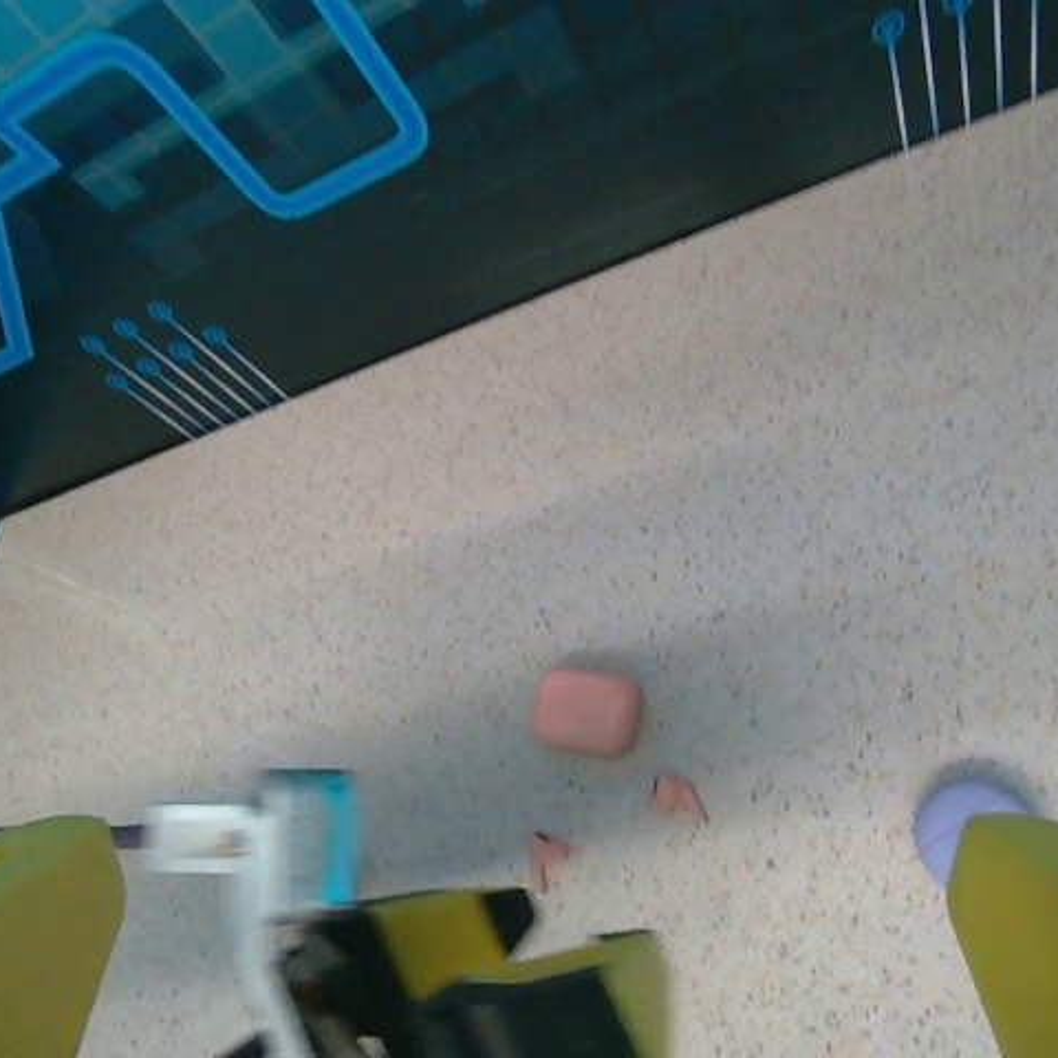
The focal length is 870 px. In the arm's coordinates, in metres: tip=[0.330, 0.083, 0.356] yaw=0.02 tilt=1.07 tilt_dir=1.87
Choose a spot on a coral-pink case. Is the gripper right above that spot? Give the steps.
Coral-pink case: at (587, 710)
Spot straight below the gripper: (905, 1000)
Offset right in the image ≈ -0.127 m
Offset up in the image ≈ 0.140 m
Image right, in the arm's axes = (cos(yaw), sin(yaw)) = (cos(0.02), sin(0.02)) = (1.000, 0.020)
Image up, in the arm's axes = (-sin(yaw), cos(yaw)) = (-0.020, 1.000)
Move = offset right · image right + offset up · image up = -0.127 · (1.000, 0.020) + 0.140 · (-0.020, 1.000) = (-0.130, 0.137) m
New position = tip + move = (0.330, 0.083) + (-0.130, 0.137) = (0.200, 0.220) m
Distance to move = √((-0.130)² + 0.137²) = 0.189 m
Lined up (within 0.02 m)? 0.189 ≥ 0.02, so no
